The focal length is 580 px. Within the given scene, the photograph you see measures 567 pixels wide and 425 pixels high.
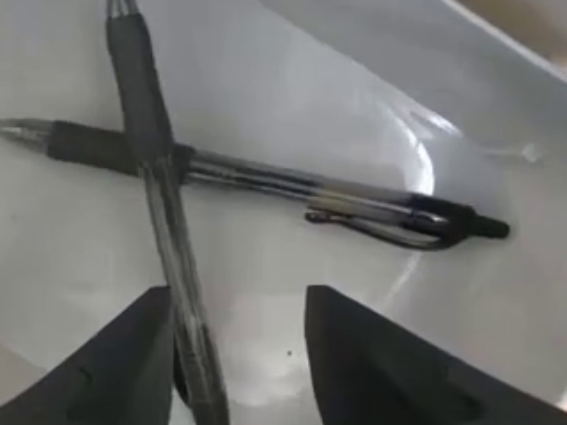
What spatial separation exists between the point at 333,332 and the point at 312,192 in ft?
0.251

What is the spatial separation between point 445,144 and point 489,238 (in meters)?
0.030

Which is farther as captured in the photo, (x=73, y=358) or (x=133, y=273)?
(x=133, y=273)

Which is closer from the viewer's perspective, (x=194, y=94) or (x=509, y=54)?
(x=509, y=54)

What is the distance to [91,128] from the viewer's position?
15.1cm

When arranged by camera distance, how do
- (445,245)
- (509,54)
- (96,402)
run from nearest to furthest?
(96,402) < (509,54) < (445,245)

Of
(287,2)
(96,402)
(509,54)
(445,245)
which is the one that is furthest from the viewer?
(445,245)

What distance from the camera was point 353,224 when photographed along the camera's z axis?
16.8cm

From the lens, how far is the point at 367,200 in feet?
0.547

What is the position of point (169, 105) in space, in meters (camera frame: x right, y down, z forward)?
(-0.032, -0.030, 0.157)

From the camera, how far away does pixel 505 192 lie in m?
0.176

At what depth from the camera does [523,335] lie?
0.610 ft

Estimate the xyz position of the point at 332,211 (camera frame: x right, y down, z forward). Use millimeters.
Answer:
(13, 0, 166)

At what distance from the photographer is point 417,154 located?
0.557 feet

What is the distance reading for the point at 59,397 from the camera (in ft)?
0.200

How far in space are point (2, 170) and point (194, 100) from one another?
2.27 inches

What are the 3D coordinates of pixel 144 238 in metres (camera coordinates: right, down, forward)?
(-0.040, 0.007, 0.160)

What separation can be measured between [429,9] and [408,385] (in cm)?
7.7

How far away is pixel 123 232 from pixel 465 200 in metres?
0.097

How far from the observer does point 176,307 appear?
0.159 m

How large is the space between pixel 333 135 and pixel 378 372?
0.098m

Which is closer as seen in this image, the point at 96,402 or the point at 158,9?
the point at 96,402

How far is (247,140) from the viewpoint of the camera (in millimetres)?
162
